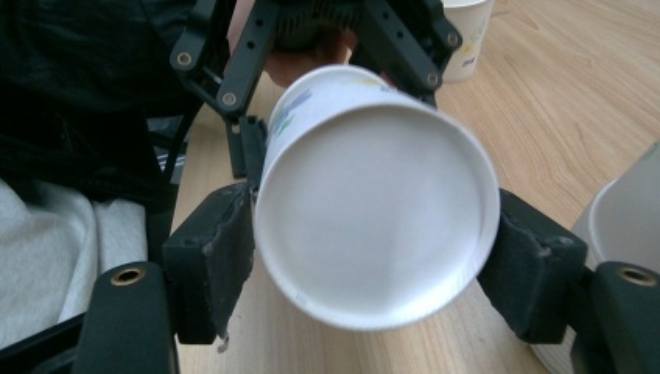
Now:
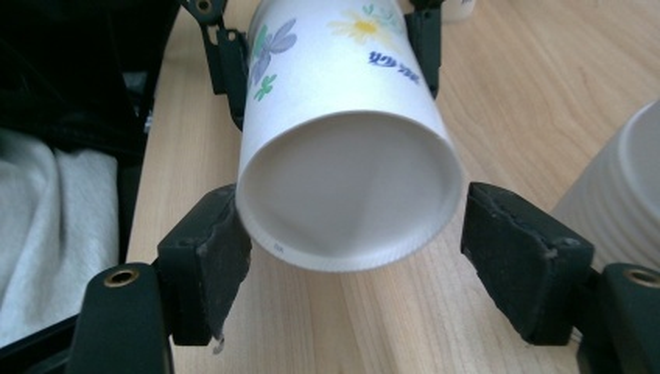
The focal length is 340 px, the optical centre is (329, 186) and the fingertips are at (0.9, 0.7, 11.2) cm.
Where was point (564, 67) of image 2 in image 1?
[560, 124]
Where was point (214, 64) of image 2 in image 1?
[234, 151]
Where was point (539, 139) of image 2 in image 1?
[539, 193]
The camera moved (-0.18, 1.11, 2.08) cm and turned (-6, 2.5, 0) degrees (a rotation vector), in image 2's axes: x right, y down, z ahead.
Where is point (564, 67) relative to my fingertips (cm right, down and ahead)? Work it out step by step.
Match in image 1: (560, 124)
Lens distortion: small
Without the rotation = (560, 124) rotated by (6, -2.5, 0) degrees = (544, 89)
Shift in y = 89 - 67 = 22 px
Pixels from centre = 89 - 186 = -97 px
Depth = (focal length * move down - pixels from centre * move ahead) / shift = (340 * 1.11 - (-97) * 2.08) / 22 = (377.4 - (-201.76)) / 22 = 579.16 / 22 = 26.3 cm
Right of the camera: about 18.4 cm
Down from the camera: about -9.3 cm
Offset = (right, down, depth) - fingertips = (18.4, -9.3, 26.3) - (0.9, 0.7, 11.2) = (17.5, -10.0, 15.1) cm
Between the fingers? no
